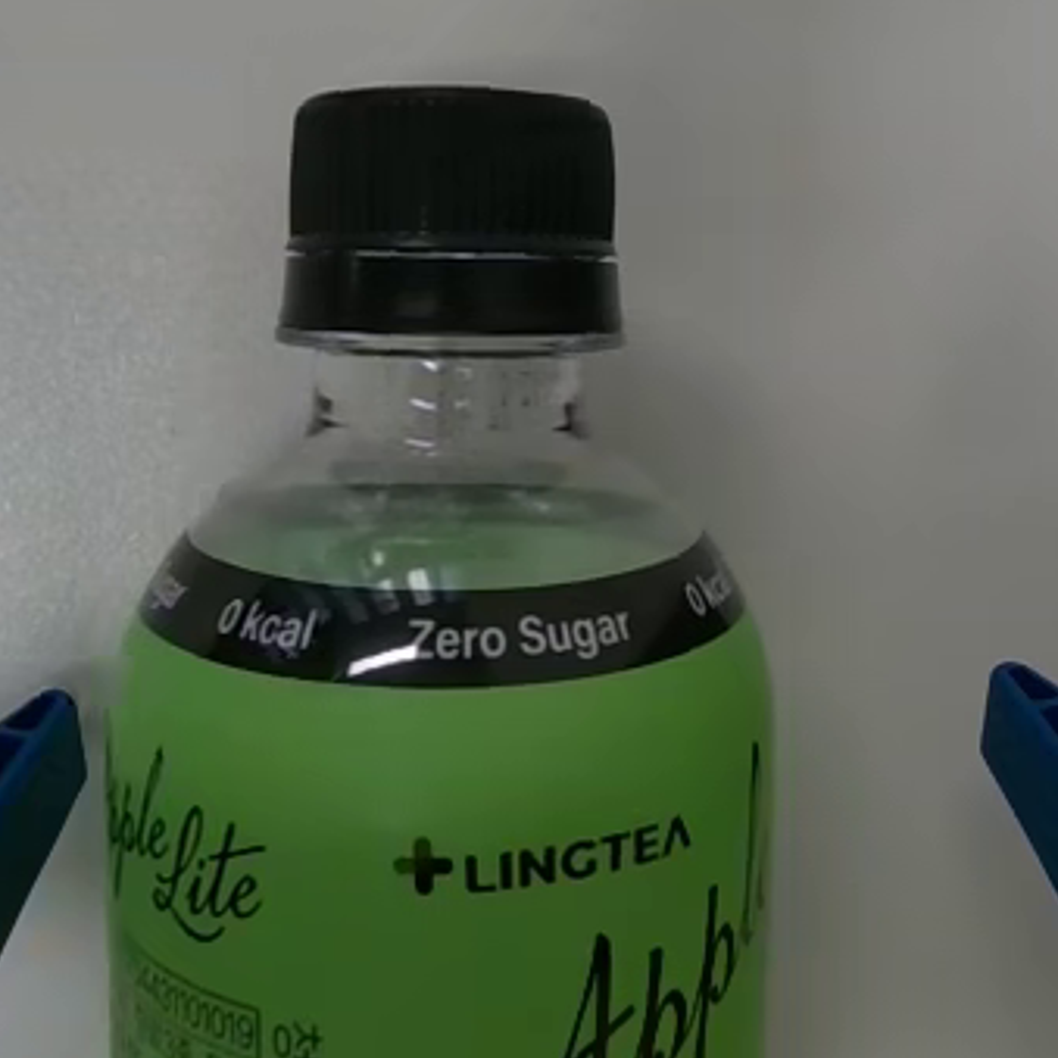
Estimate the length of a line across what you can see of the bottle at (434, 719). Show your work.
Actual span ≈ 5.7 cm
Endpoints: (110, 719), (769, 719)
Apparent span = 769 − 110 = 659 px
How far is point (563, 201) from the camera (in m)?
0.106
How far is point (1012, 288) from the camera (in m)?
0.164
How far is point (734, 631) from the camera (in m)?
0.108
